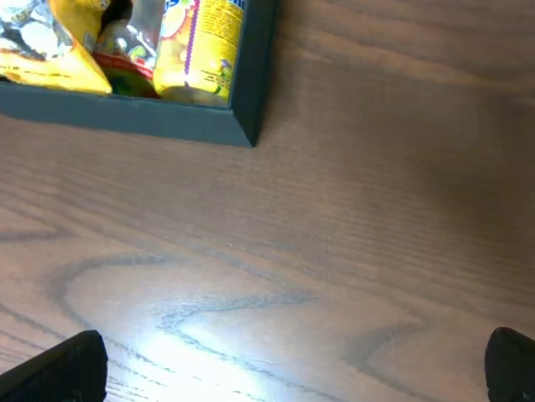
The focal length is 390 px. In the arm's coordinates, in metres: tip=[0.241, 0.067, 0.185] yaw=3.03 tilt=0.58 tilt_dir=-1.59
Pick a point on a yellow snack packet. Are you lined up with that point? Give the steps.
Yellow snack packet: pixel (18, 40)
Where the gripper would land: (307, 304)
Error right in the image ≈ -0.177 m
Error up in the image ≈ 0.162 m
Image right, in the arm's axes = (cos(yaw), sin(yaw)) = (cos(3.03), sin(3.03)) = (-0.994, 0.111)
Image up, in the arm's axes = (-sin(yaw), cos(yaw)) = (-0.111, -0.994)
Move = error right × image right + error up × image up = -0.177 × (-0.994, 0.111) + 0.162 × (-0.111, -0.994) = (0.158, -0.181) m
Target = tip + move = (0.241, 0.067) + (0.158, -0.181) = (0.399, -0.114) m
Length of the move = √(0.158² + (-0.181)²) = 0.240 m
Lined up (within 0.02 m)? 0.240 ≥ 0.02, so no
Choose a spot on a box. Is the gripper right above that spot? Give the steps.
Box: pixel (153, 116)
Where the gripper would land: (307, 304)
Error right in the image ≈ -0.100 m
Error up in the image ≈ 0.123 m
Image right, in the arm's axes = (cos(yaw), sin(yaw)) = (cos(3.03), sin(3.03)) = (-0.994, 0.111)
Image up, in the arm's axes = (-sin(yaw), cos(yaw)) = (-0.111, -0.994)
Move = error right × image right + error up × image up = -0.100 × (-0.994, 0.111) + 0.123 × (-0.111, -0.994) = (0.086, -0.133) m
Target = tip + move = (0.241, 0.067) + (0.086, -0.133) = (0.327, -0.066) m
Length of the move = √(0.086² + (-0.133)²) = 0.158 m
Lined up (within 0.02 m)? 0.158 ≥ 0.02, so no
